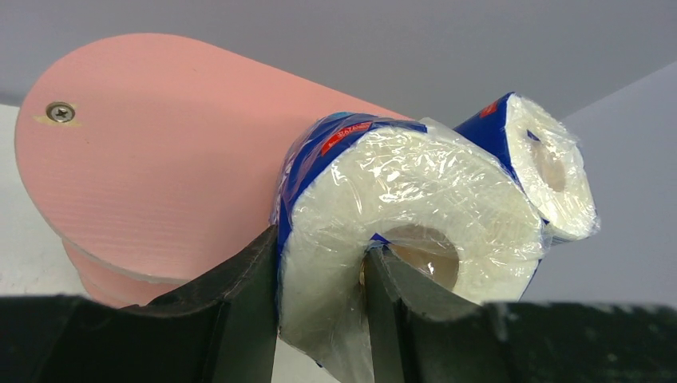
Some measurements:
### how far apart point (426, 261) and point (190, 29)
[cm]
43.0

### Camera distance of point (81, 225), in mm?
182

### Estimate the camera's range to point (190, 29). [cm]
42.7

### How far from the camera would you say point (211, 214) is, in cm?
21.9

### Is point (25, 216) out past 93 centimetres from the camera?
No.

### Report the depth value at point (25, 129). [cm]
18.5

